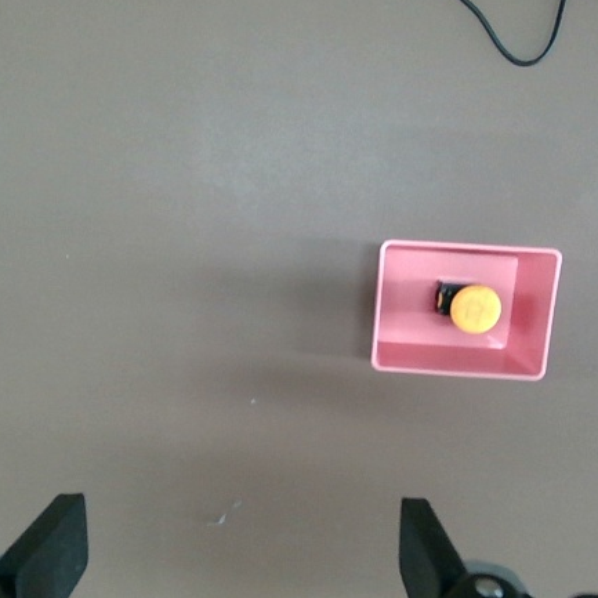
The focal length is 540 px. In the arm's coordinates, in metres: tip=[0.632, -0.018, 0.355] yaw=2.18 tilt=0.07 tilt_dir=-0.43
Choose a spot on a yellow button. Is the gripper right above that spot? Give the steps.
Yellow button: pixel (475, 311)
Going straight down, the gripper lands at: (292, 321)
Offset right in the image ≈ 0.149 m
Offset up in the image ≈ 0.022 m
Image right, in the arm's axes = (cos(yaw), sin(yaw)) = (cos(2.18), sin(2.18)) = (-0.572, 0.820)
Image up, in the arm's axes = (-sin(yaw), cos(yaw)) = (-0.820, -0.572)
Move = offset right · image right + offset up · image up = 0.149 · (-0.572, 0.820) + 0.022 · (-0.820, -0.572) = (-0.103, 0.110) m
Goal = tip + move = (0.632, -0.018) + (-0.103, 0.110) = (0.529, 0.092) m
Length of the move = √((-0.103)² + 0.110²) = 0.151 m
Lined up (within 0.02 m)? 0.151 ≥ 0.02, so no
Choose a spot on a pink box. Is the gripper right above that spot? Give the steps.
Pink box: pixel (413, 339)
Going straight down, the gripper lands at: (292, 321)
Offset right in the image ≈ 0.116 m
Offset up in the image ≈ -0.017 m
Image right, in the arm's axes = (cos(yaw), sin(yaw)) = (cos(2.18), sin(2.18)) = (-0.572, 0.820)
Image up, in the arm's axes = (-sin(yaw), cos(yaw)) = (-0.820, -0.572)
Move = offset right · image right + offset up · image up = 0.116 · (-0.572, 0.820) + (-0.017) · (-0.820, -0.572) = (-0.052, 0.105) m
Goal = tip + move = (0.632, -0.018) + (-0.052, 0.105) = (0.580, 0.087) m
Length of the move = √((-0.052)² + 0.105²) = 0.117 m
Lined up (within 0.02 m)? 0.117 ≥ 0.02, so no
